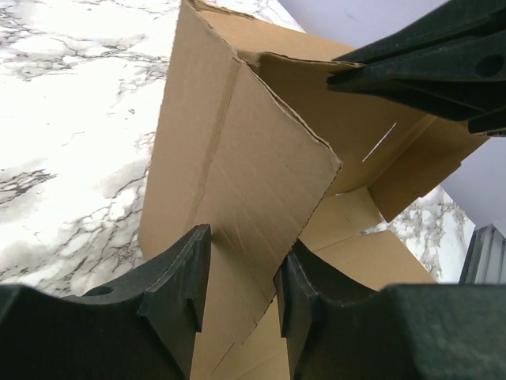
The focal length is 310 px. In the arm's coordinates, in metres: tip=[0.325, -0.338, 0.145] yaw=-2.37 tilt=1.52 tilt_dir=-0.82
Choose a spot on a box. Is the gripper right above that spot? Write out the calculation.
Box: pixel (257, 146)
Spot straight below the gripper: (166, 304)
Error right in the image ~ -0.018 m (as if seen from straight overhead; perspective puts the point's pixel right of the landing spot)
Error up in the image ~ 0.009 m
Image right, in the arm's axes = (cos(yaw), sin(yaw)) = (cos(-2.37), sin(-2.37)) = (-0.717, -0.697)
Image up, in the arm's axes = (-sin(yaw), cos(yaw)) = (0.697, -0.717)
Move = error right * image right + error up * image up = -0.018 * (-0.717, -0.697) + 0.009 * (0.697, -0.717) = (0.019, 0.006) m
Goal = tip + move = (0.325, -0.338) + (0.019, 0.006) = (0.344, -0.332) m
Length of the move = sqrt(0.019**2 + 0.006**2) = 0.01992 m
Lined up (within 0.02 m)? 0.01992 < 0.02, so yes
